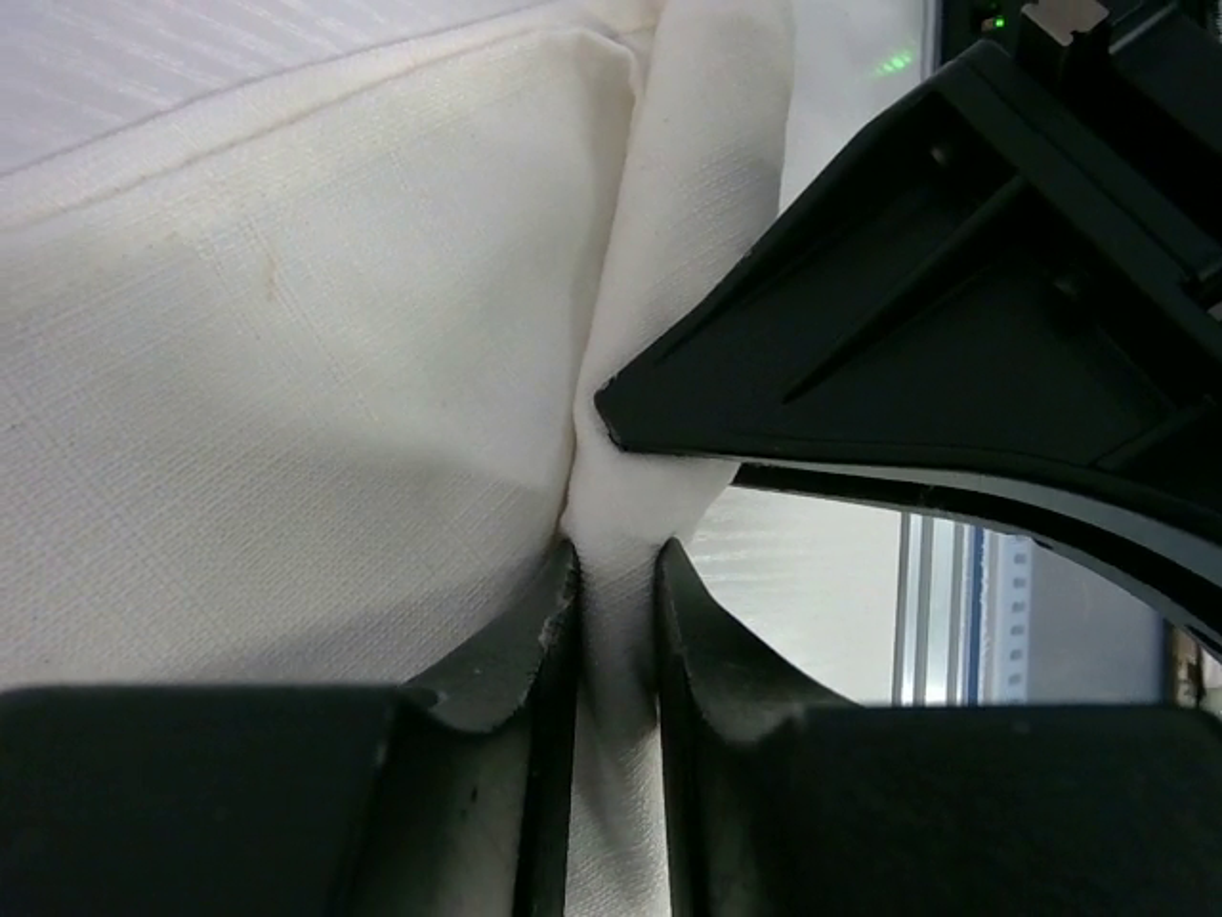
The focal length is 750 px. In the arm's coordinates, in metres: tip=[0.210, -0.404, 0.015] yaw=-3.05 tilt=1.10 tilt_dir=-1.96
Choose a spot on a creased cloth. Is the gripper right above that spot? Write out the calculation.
Creased cloth: at (319, 314)
Spot straight below the gripper: (613, 555)
Gap right in the image: about -0.056 m
Gap up in the image: about 0.041 m
Image right, in the arm's axes = (cos(yaw), sin(yaw)) = (cos(-3.05), sin(-3.05)) = (-0.996, -0.091)
Image up, in the arm's axes = (-sin(yaw), cos(yaw)) = (0.091, -0.996)
Move = gap right * image right + gap up * image up = -0.056 * (-0.996, -0.091) + 0.041 * (0.091, -0.996) = (0.060, -0.036) m
Goal = tip + move = (0.210, -0.404) + (0.060, -0.036) = (0.270, -0.440) m
Length of the move = sqrt(0.060^2 + (-0.036)^2) = 0.070 m
Lined up (within 0.02 m)? 0.070 >= 0.02, so no
